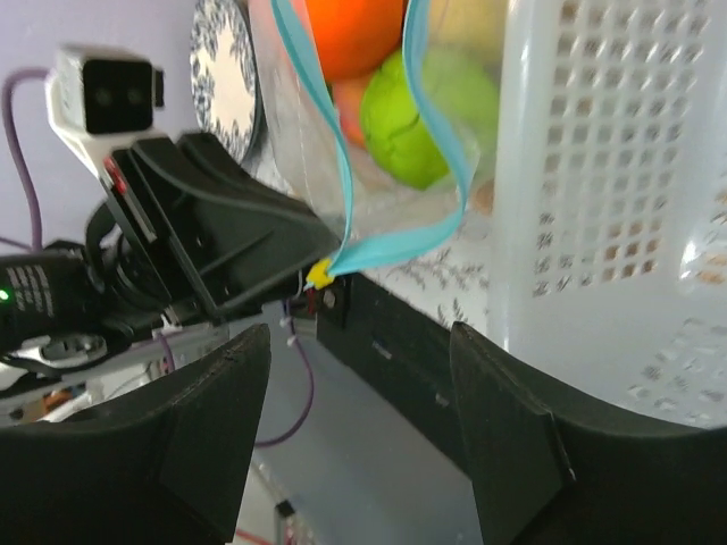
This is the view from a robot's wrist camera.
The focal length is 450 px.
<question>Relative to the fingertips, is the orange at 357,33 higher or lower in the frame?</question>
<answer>higher</answer>
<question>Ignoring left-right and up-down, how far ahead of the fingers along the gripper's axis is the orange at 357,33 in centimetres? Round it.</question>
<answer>roughly 11 centimeters</answer>
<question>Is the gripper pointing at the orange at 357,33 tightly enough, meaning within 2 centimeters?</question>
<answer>no</answer>
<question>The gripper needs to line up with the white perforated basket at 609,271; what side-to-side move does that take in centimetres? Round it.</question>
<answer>right 11 centimeters</answer>
